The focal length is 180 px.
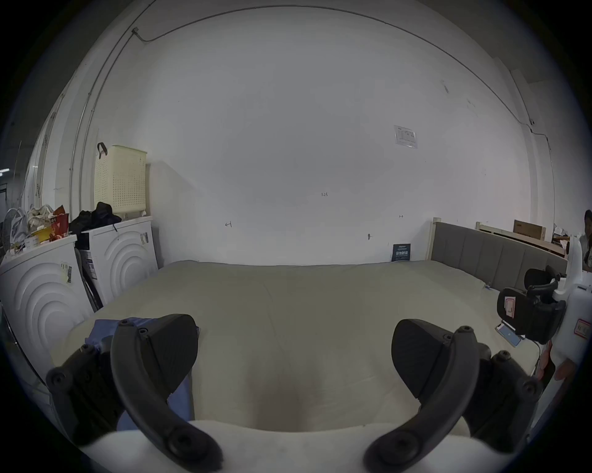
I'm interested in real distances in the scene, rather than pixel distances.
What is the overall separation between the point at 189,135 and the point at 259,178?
671mm

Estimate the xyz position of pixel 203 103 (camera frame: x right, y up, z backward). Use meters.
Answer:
(-0.697, 1.004, -0.934)

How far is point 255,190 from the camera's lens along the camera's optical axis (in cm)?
110.3

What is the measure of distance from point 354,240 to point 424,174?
2.730ft

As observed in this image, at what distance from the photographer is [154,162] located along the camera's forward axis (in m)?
1.007

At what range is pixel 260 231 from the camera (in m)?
1.156

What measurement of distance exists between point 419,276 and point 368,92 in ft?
4.528

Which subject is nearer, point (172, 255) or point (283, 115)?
point (283, 115)

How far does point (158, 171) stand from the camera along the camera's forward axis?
1.029m

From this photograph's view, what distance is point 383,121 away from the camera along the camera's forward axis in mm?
1029

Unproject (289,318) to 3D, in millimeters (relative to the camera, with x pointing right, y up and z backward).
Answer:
(-23, -293, -584)

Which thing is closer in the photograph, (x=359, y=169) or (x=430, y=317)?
(x=430, y=317)

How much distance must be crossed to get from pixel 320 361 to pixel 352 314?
260 mm

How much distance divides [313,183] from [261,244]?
54.1cm

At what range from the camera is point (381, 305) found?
0.642 metres

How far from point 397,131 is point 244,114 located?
3.758ft

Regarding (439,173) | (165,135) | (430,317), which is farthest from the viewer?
(439,173)

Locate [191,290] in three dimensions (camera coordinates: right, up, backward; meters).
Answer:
(-0.515, -0.262, -0.734)

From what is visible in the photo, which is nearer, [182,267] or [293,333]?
[293,333]

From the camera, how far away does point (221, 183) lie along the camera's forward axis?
108.2 centimetres

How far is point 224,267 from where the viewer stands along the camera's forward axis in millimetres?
1074

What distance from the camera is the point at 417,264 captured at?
1088mm

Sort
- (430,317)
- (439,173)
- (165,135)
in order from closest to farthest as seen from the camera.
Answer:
(430,317), (165,135), (439,173)
